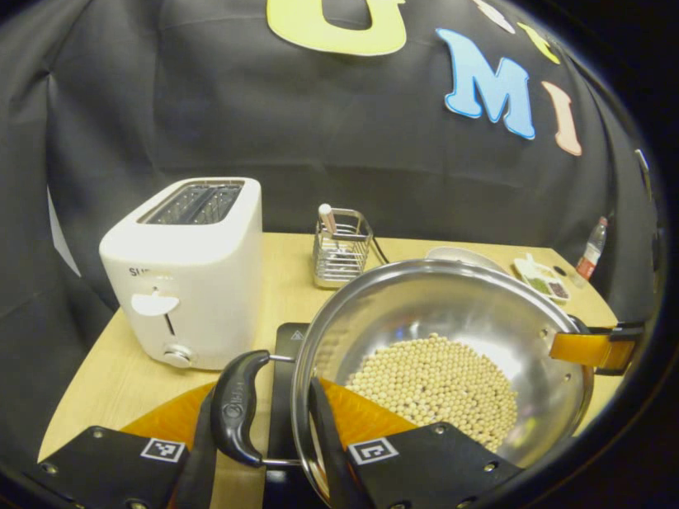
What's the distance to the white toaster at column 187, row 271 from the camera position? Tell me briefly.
15.8 cm.
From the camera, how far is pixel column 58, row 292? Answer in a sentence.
It's roughly 32.1 cm from the lens.
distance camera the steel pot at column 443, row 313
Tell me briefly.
27.7 cm.
